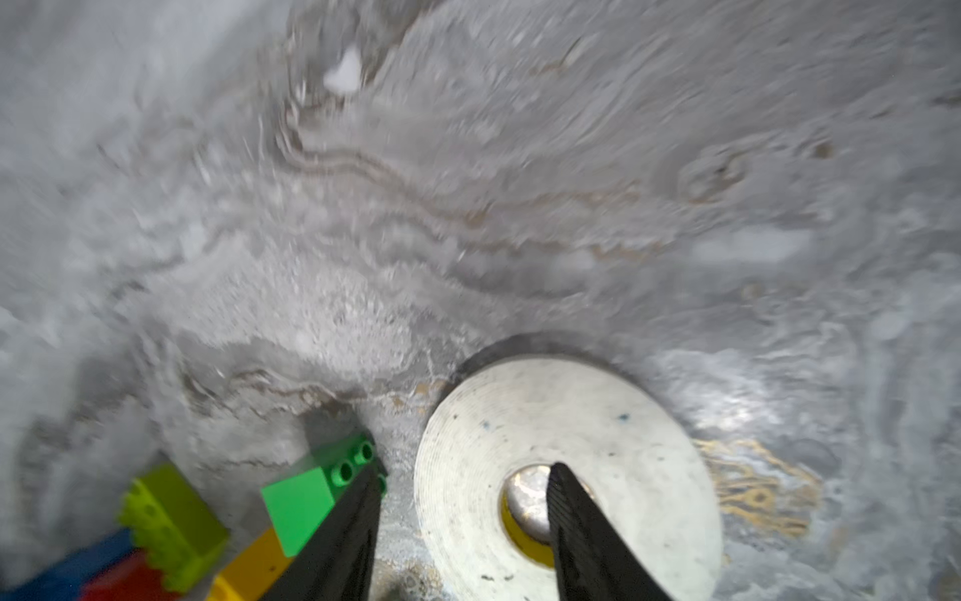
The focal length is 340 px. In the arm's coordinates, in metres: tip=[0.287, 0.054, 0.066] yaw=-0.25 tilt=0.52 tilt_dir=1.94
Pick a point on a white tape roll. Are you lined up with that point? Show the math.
White tape roll: pixel (571, 415)
Going straight down, the gripper lands at: (504, 420)
Offset right in the image ≈ 0.026 m
Offset up in the image ≈ 0.006 m
Image right, in the arm's axes = (cos(yaw), sin(yaw)) = (cos(-0.25), sin(-0.25)) = (0.969, -0.247)
Image up, in the arm's axes = (-sin(yaw), cos(yaw)) = (0.247, 0.969)
Move = offset right × image right + offset up × image up = 0.026 × (0.969, -0.247) + 0.006 × (0.247, 0.969) = (0.027, -0.001) m
Target = tip + move = (0.287, 0.054) + (0.027, -0.001) = (0.314, 0.053) m
Length of the move = √(0.027² + (-0.001)²) = 0.027 m
Lined up (within 0.02 m)? 0.027 ≥ 0.02, so no
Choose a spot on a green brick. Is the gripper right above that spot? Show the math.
Green brick: pixel (308, 494)
Going straight down, the gripper lands at: (504, 420)
Offset right in the image ≈ -0.082 m
Offset up in the image ≈ -0.033 m
Image right, in the arm's axes = (cos(yaw), sin(yaw)) = (cos(-0.25), sin(-0.25)) = (0.969, -0.247)
Image up, in the arm's axes = (-sin(yaw), cos(yaw)) = (0.247, 0.969)
Move = offset right × image right + offset up × image up = -0.082 × (0.969, -0.247) + (-0.033) × (0.247, 0.969) = (-0.088, -0.012) m
Target = tip + move = (0.287, 0.054) + (-0.088, -0.012) = (0.199, 0.042) m
Length of the move = √((-0.088)² + (-0.012)²) = 0.089 m
Lined up (within 0.02 m)? 0.089 ≥ 0.02, so no
